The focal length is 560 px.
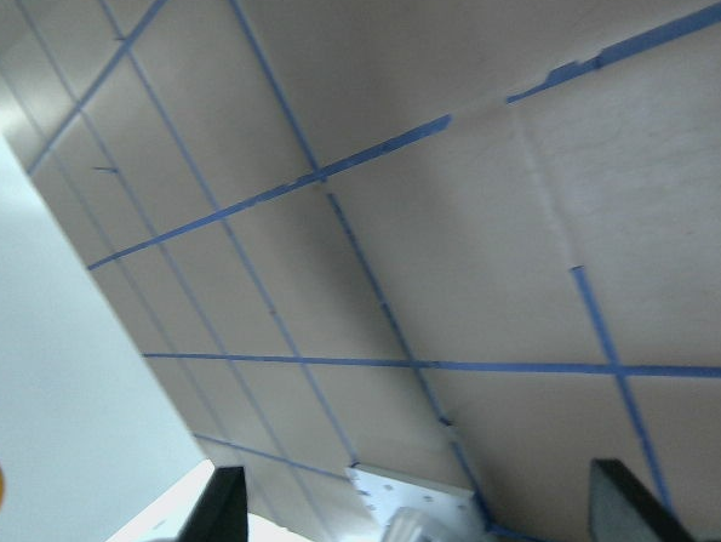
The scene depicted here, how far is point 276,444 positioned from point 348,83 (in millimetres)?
759

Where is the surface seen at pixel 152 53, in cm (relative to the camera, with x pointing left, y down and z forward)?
(25.7, -26.7, 70.0)

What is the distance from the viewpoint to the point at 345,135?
0.543m

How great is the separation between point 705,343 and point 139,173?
79.4 cm

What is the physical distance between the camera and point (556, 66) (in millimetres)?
376

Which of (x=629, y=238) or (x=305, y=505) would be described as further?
(x=305, y=505)

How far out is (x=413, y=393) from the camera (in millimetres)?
679

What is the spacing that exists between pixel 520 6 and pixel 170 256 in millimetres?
750

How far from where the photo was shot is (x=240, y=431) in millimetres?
1162

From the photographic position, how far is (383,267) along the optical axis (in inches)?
23.65

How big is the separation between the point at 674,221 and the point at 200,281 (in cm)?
73.8

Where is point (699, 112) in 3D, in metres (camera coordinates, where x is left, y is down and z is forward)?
(-0.203, -0.095, 0.332)

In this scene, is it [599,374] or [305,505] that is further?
[305,505]

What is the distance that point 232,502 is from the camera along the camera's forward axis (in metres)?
0.130

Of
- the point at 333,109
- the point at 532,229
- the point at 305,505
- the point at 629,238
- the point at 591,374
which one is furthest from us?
the point at 305,505

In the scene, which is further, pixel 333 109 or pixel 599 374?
pixel 333 109

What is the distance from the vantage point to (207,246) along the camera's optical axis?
856 mm

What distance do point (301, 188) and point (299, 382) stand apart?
358 mm

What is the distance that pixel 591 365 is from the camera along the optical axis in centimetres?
47.8

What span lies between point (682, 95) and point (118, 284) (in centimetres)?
115.3

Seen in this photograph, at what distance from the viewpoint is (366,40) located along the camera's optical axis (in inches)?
18.55

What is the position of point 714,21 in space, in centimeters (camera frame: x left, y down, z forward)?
(-19.6, -13.8, 30.6)

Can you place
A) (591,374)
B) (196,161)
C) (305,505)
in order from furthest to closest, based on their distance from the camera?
(305,505) → (196,161) → (591,374)
